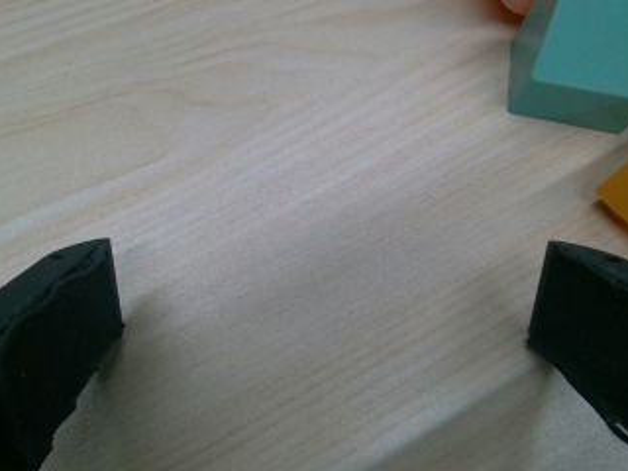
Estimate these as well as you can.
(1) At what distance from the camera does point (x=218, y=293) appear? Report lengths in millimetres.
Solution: That's 99 mm.
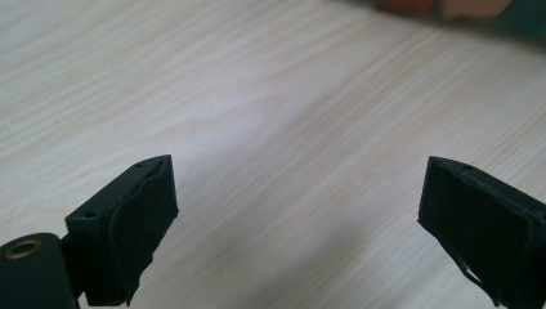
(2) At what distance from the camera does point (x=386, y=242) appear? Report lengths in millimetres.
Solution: That's 123 mm.
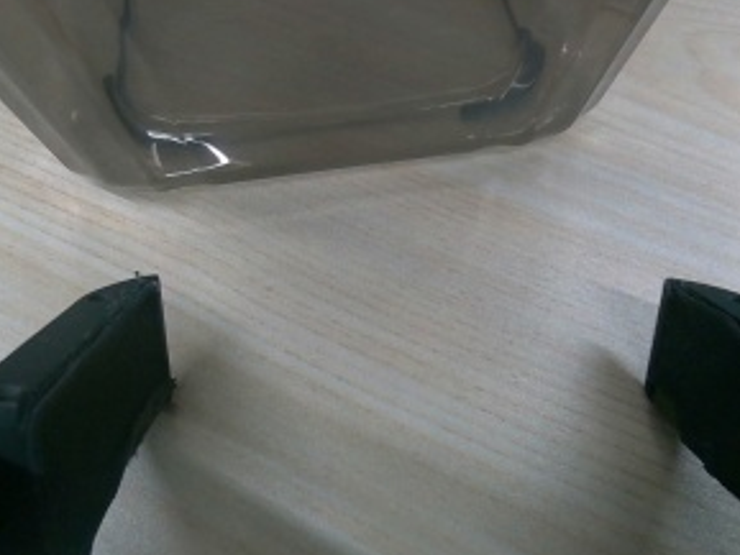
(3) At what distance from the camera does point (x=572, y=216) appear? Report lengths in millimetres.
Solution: That's 118 mm.
